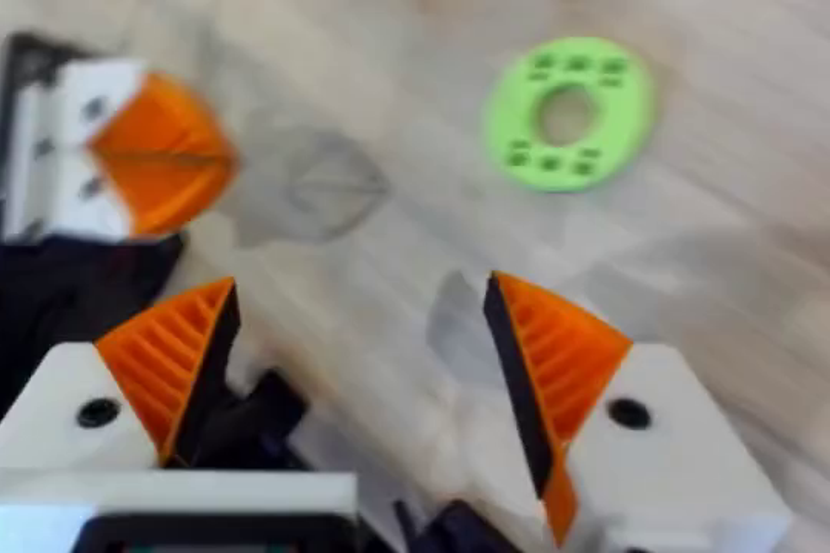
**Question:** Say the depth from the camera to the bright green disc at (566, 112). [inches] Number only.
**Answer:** 13.4

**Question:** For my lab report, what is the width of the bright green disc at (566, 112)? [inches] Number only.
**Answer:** 3.4

